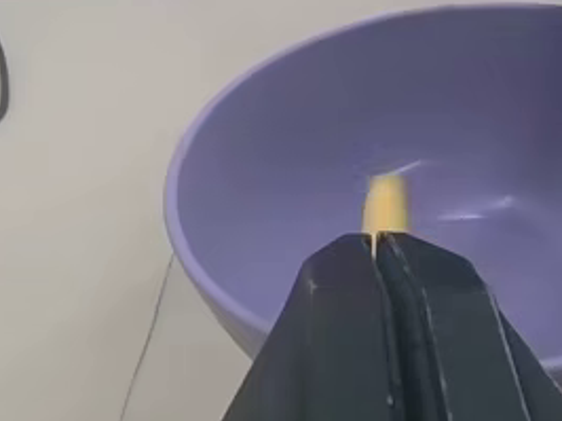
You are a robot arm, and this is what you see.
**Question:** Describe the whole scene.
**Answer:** A dark gripper reaches over a large purple bowl that sits on a pale surface. A small yellow object is at the tips of the gripper, with the inside of the bowl behind it. A bit of something dark shows at the left edge.

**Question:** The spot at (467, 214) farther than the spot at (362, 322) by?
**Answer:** 17.1 cm

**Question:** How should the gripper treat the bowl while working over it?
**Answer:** Avoid bumping the rim.

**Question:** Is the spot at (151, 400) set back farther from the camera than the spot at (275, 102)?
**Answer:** yes

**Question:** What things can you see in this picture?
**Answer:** A bowl, a yellow object, a dark gripper, a pale surface with a thin line on it, and part of something dark at the left edge.

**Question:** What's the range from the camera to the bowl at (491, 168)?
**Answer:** 24.2 cm

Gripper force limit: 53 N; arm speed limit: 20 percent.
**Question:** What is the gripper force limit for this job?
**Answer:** 53 N

